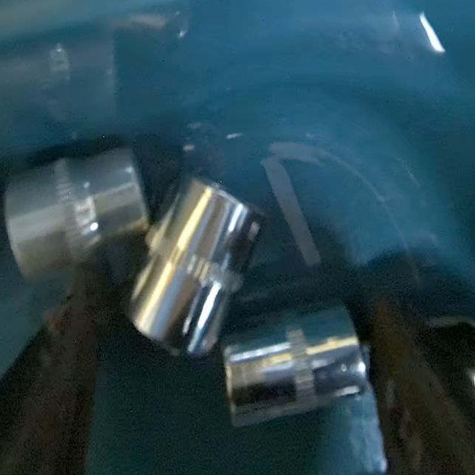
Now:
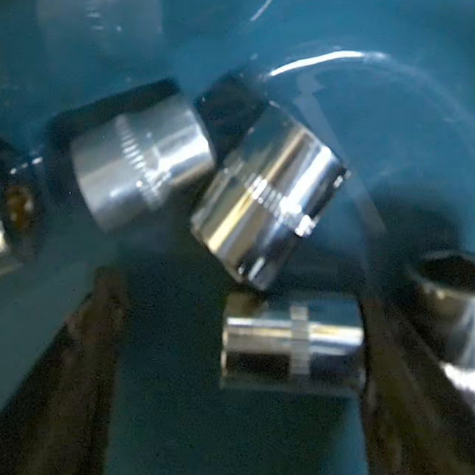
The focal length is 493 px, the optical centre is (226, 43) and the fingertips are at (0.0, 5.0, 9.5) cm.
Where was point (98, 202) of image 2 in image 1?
[27, 253]
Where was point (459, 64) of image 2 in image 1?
[394, 147]
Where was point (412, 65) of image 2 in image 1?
[352, 144]
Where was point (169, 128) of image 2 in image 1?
[109, 181]
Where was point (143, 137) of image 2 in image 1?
[80, 187]
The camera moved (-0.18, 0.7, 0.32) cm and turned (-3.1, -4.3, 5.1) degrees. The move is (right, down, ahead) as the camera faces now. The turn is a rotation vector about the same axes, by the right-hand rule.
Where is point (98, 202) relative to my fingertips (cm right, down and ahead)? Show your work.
Match in image 1: (27, 253)
Lens distortion: small, but non-square pixels can throw off triangulation
Depth: about 8.5 cm
Right of the camera = (x - centre x) * depth / focal length = (98 - 226) * 8.5 / 493 = -2.2 cm
Down from the camera = (y - centre y) * depth / focal length = (202 - 43) * 8.5 / 493 = 2.7 cm
From the fingertips = (right, down, depth) - fingertips = (-2.2, 2.7, 8.5) - (0.0, 5.0, 9.5) = (-2.2, -2.3, -1.0) cm
Between the fingers? no
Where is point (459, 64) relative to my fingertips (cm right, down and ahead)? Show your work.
Match in image 1: (394, 147)
Lens distortion: small, but non-square pixels can throw off triangulation
Depth: about 9.3 cm
Right of the camera = (x - centre x) * depth / focal length = (459 - 226) * 9.3 / 493 = 4.4 cm
Down from the camera = (y - centre y) * depth / focal length = (64 - 43) * 9.3 / 493 = 0.4 cm
From the fingertips = (right, down, depth) - fingertips = (4.4, 0.4, 9.3) - (0.0, 5.0, 9.5) = (4.4, -4.6, -0.2) cm
Between the fingers? no
